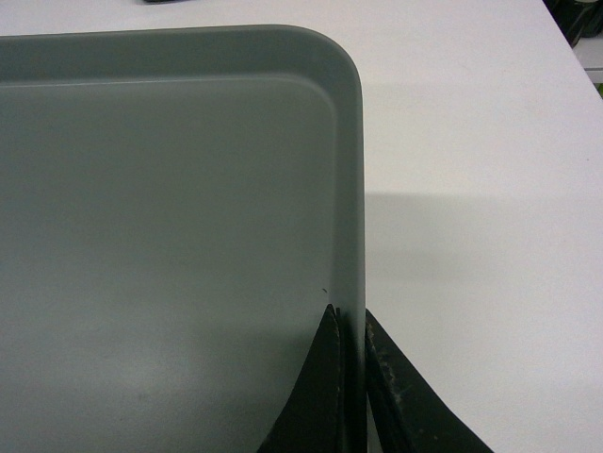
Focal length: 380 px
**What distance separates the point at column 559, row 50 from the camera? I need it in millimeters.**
337 mm

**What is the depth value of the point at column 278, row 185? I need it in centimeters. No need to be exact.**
13 cm

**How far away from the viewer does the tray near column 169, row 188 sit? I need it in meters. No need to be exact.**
0.13 m

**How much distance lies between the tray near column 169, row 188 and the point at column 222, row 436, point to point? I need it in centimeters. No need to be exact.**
8 cm

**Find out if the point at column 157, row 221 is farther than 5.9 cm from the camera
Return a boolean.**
True

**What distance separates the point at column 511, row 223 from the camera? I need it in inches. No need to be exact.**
9 in

